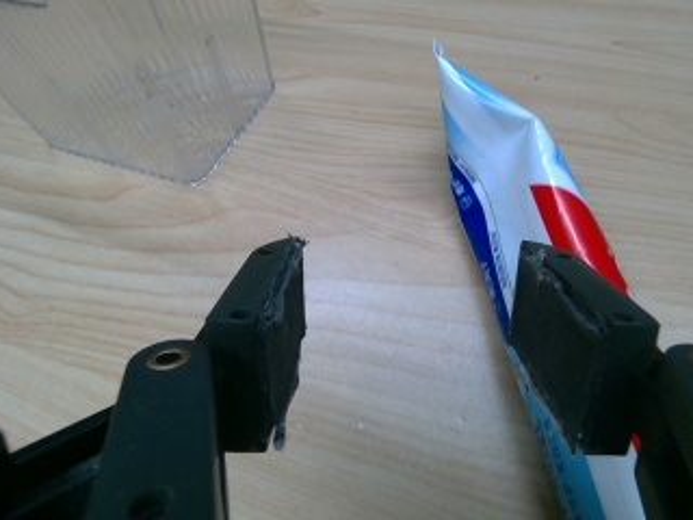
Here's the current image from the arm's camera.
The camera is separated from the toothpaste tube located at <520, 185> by 16 cm.
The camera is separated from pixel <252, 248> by 20 cm.
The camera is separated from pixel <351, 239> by 19 cm.
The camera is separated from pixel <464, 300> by 17 cm.
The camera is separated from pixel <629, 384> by 7 cm.
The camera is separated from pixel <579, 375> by 7 cm.
